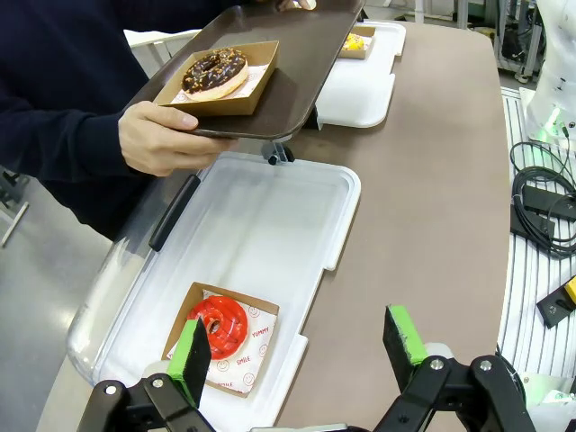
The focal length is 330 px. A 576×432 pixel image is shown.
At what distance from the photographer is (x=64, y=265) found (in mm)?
1872

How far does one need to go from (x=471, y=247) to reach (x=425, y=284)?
0.097 meters

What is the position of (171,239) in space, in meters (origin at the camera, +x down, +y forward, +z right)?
(0.035, 0.552, -0.206)

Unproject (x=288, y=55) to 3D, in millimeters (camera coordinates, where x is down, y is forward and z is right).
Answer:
(-235, 424, 1)

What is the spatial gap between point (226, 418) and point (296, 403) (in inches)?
3.68

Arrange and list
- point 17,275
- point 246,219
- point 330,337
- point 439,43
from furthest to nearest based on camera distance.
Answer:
1. point 17,275
2. point 439,43
3. point 246,219
4. point 330,337

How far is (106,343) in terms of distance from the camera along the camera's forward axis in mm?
293

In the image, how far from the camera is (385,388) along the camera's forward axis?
1.194ft

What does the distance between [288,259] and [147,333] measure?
25.7 centimetres

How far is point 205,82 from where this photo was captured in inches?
15.06

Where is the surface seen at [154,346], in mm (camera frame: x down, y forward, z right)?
(197, 453, -207)

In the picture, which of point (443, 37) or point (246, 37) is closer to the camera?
point (246, 37)

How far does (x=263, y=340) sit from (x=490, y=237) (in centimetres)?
37.2

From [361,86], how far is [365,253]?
39.8 centimetres

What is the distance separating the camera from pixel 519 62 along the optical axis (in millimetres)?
1753

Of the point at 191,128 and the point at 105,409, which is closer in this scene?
the point at 105,409

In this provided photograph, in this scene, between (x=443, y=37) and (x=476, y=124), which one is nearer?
(x=476, y=124)

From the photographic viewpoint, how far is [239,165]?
60.6cm

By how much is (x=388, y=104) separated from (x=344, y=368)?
1.684 feet

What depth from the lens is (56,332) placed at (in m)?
1.599

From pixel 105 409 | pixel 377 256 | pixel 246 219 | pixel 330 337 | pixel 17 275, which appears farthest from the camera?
pixel 17 275

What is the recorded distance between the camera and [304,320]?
42.0 centimetres

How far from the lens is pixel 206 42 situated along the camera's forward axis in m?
0.495
